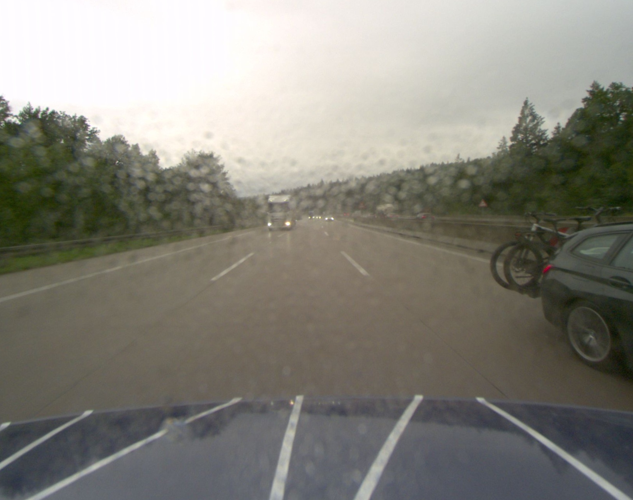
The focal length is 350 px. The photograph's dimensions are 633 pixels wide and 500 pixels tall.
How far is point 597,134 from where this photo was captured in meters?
72.2

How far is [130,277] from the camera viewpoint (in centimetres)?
1009

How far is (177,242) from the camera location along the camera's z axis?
23.8 meters

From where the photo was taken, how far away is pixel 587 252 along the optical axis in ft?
15.4

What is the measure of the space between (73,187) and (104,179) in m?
3.31

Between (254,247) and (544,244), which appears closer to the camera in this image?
(544,244)

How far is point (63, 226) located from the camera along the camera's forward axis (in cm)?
2018

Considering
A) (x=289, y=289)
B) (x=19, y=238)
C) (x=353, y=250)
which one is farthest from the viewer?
(x=19, y=238)

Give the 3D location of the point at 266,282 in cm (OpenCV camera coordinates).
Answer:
(-132, 79, 894)

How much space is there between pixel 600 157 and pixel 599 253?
79203 mm

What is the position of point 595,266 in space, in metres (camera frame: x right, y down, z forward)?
(3.55, 0.20, 4.74)

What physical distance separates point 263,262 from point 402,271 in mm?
5073

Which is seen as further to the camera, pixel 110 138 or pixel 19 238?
pixel 110 138

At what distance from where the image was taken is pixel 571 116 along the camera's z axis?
6953 cm

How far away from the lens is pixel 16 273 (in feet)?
35.6

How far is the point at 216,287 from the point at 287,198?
30.9 m

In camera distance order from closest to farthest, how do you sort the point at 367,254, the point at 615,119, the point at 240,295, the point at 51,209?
the point at 240,295, the point at 367,254, the point at 51,209, the point at 615,119

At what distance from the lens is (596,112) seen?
238 ft

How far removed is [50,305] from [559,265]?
347 inches

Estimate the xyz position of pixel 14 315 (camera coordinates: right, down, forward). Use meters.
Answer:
(-5.52, 1.19, 6.24)

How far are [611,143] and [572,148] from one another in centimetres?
1844

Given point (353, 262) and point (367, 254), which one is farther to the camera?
point (367, 254)

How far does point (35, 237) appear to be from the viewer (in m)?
20.4
